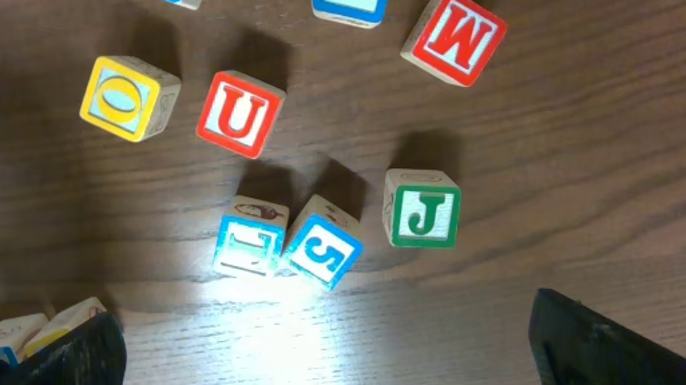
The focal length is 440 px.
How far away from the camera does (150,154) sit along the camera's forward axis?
0.718ft

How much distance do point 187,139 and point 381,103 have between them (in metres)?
0.100

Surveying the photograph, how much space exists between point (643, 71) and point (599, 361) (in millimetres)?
194

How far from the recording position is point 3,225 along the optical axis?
227mm

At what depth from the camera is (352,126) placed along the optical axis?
8.62 inches

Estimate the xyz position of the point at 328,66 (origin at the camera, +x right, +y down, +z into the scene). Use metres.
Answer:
(-0.007, -0.062, 0.210)

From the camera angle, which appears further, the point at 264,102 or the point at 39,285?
the point at 39,285

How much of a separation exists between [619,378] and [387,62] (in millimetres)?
168

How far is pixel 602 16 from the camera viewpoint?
0.209 m

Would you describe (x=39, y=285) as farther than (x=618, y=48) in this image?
Yes

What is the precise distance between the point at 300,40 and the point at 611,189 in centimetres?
17.7

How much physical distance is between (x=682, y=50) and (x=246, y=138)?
0.690ft

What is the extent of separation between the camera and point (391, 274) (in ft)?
0.802

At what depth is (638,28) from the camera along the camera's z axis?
0.211 m

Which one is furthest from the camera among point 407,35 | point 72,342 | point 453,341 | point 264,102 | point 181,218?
point 453,341

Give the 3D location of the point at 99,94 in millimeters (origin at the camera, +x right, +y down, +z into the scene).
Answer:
(-106, -43, 180)

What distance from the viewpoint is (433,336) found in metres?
0.257

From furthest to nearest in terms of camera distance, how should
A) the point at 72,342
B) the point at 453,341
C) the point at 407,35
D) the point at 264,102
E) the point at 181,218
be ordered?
the point at 453,341, the point at 181,218, the point at 407,35, the point at 264,102, the point at 72,342

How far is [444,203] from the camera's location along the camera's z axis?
201mm

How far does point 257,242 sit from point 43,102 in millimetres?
132

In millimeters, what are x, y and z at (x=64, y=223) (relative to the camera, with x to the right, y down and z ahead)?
(-153, 17, 228)

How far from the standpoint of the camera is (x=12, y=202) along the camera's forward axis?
8.79 inches
